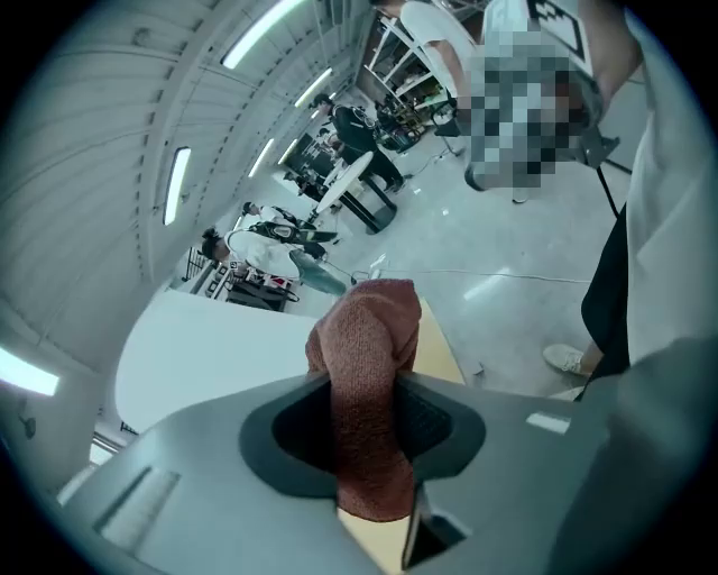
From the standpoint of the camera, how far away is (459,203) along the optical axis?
4.454 feet

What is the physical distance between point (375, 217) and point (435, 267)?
1.488m

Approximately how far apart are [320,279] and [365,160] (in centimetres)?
138.5

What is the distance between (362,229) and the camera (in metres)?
2.564

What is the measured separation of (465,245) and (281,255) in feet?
4.964

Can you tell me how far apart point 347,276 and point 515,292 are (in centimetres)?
180.3

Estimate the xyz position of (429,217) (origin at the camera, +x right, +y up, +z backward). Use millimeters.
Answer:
(726, 725, -1588)

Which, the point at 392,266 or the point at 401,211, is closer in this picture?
the point at 392,266

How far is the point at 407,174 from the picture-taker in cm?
240.4

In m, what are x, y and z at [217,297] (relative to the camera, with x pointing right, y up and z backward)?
(-2.679, -0.176, -2.659)

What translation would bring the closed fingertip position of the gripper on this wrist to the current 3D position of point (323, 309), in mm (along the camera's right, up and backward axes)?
(-485, -244, -2174)

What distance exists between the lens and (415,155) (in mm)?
2564

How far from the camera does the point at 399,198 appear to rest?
2201mm

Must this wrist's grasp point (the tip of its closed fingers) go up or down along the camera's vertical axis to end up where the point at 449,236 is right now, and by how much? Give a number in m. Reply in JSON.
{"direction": "up", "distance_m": 0.488}

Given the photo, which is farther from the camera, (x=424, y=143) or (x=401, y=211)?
(x=424, y=143)

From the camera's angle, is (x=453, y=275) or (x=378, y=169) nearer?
(x=453, y=275)

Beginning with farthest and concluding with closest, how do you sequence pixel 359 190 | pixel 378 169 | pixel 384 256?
pixel 359 190
pixel 378 169
pixel 384 256

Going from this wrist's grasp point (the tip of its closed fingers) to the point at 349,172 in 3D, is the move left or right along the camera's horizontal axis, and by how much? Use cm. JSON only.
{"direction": "left", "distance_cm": 11.4}

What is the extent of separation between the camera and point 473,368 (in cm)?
76.0

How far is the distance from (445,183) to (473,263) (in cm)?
118.9

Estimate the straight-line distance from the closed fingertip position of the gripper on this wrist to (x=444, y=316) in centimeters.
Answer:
109.3

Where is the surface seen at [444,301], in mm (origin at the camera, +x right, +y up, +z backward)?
(594, -95, -1086)

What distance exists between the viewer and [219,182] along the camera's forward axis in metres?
2.938

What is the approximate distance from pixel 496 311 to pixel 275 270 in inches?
65.69

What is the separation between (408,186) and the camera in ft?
7.152

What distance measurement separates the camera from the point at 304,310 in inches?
108.53

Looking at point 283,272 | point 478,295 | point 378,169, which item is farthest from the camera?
point 378,169
